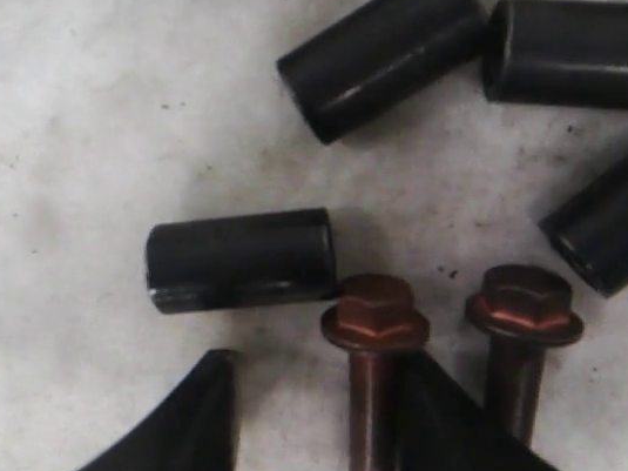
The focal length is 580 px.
How far does the camera sit from the sleeve at <242, 260>?
1. 0.104 meters 2. 0.399 meters 3. 0.163 meters 4. 0.255 meters
Answer:
1
Say the depth of point <197, 264>.
1. 0.105 meters 2. 0.172 meters
Answer:
1
Please tell me the depth of point <439, 200> as seen from the camera.
1. 0.389 meters 2. 0.115 meters 3. 0.211 meters 4. 0.716 meters
Answer:
2
Is it more than 0.08 meters from the camera to point <126, 243>?
1. No 2. Yes
Answer:
2
